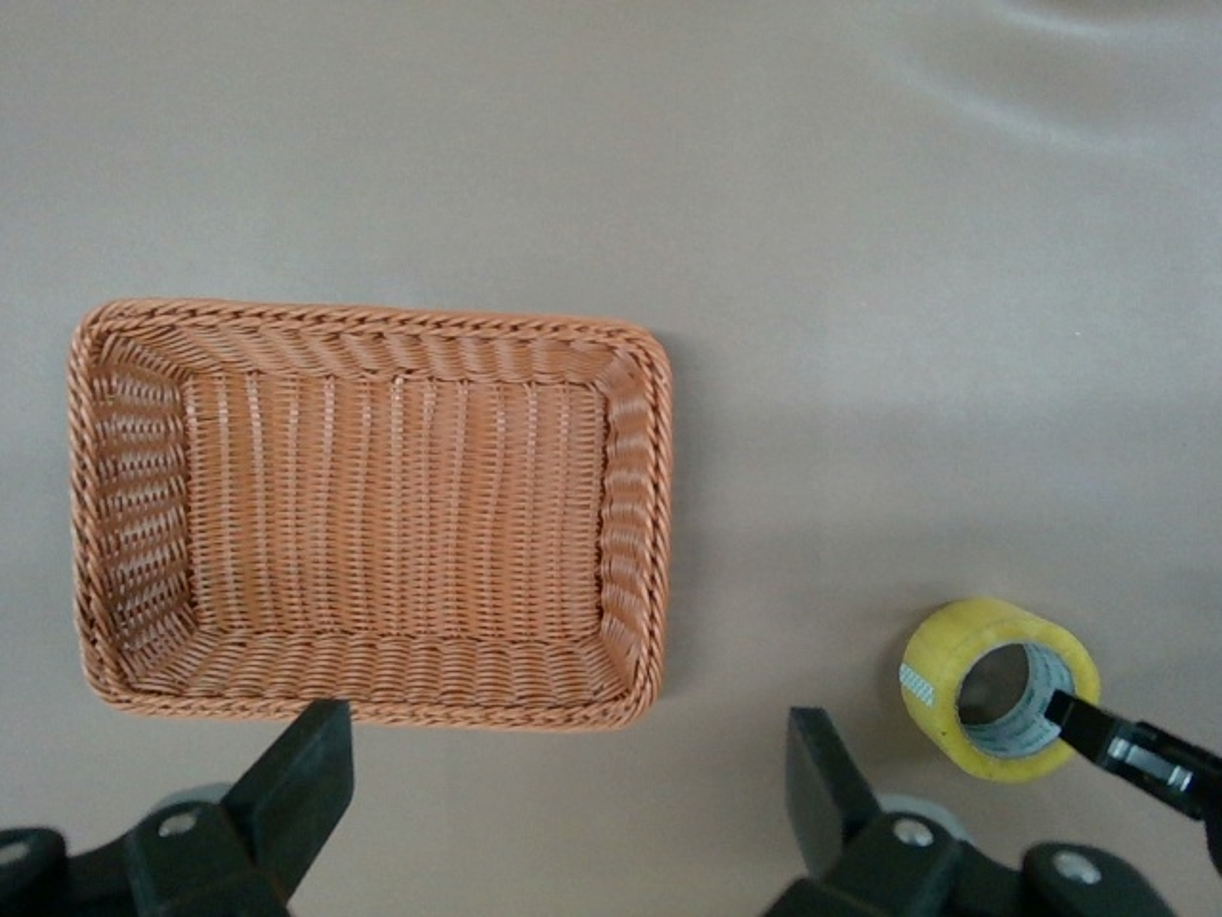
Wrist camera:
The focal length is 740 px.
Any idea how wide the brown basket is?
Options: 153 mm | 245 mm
245 mm

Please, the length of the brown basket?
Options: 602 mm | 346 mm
346 mm

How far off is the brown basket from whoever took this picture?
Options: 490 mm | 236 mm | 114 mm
490 mm

